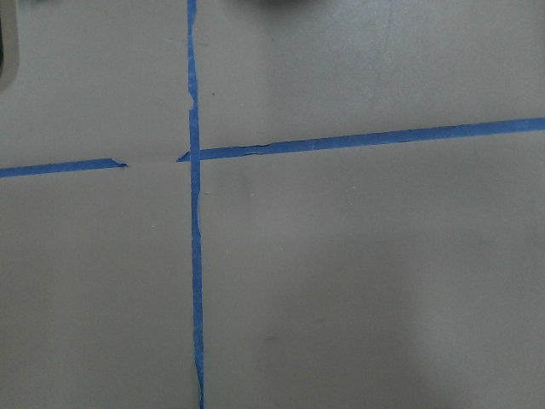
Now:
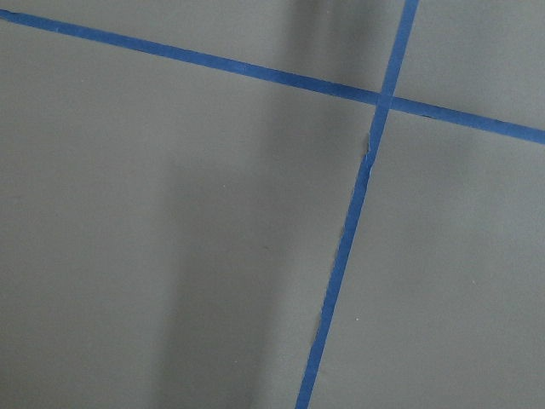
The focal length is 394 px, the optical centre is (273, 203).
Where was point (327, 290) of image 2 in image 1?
out of view
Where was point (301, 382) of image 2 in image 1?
out of view
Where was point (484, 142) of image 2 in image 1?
out of view
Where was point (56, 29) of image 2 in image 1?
[309, 147]
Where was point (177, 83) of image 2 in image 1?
[454, 161]
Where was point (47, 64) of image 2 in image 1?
[309, 182]
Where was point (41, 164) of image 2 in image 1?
[331, 279]
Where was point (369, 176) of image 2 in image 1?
out of view
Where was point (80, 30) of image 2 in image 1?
[334, 140]
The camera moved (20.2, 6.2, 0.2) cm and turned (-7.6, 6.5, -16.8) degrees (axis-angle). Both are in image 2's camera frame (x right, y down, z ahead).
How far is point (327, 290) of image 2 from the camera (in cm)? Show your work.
Match in image 1: out of view, so can't triangulate
Depth: about 32.3 cm
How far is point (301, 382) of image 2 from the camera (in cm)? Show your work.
Match in image 1: out of view, so can't triangulate
Depth: about 32.8 cm
